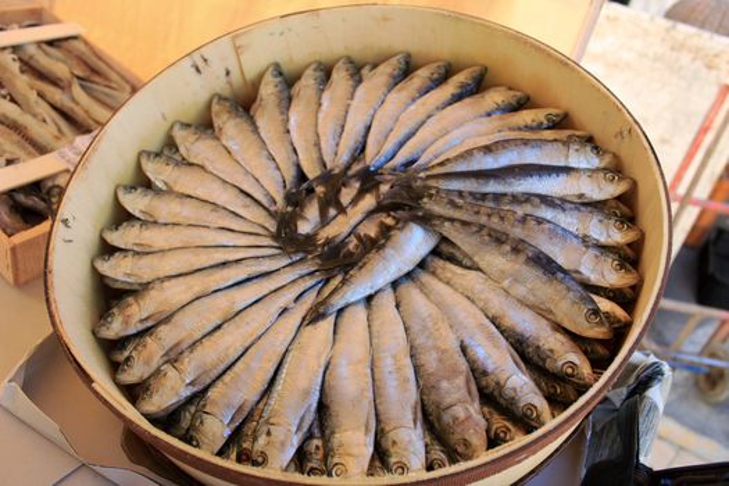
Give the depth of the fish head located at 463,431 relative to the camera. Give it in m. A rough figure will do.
Its depth is about 0.67 m.
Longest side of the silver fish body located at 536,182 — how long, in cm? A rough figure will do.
It's 17 cm long.
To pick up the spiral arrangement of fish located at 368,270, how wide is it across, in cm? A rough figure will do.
That'd be about 42 cm.
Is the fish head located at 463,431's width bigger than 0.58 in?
Yes.
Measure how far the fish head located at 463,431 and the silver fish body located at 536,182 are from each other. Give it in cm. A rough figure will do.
Straight line: 22 cm.
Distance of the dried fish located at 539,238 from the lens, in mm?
749 mm from the camera.
